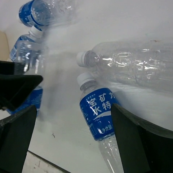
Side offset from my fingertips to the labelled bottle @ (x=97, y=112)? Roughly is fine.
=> right by 3 cm
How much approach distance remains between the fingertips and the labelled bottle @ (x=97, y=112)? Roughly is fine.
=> 3 cm
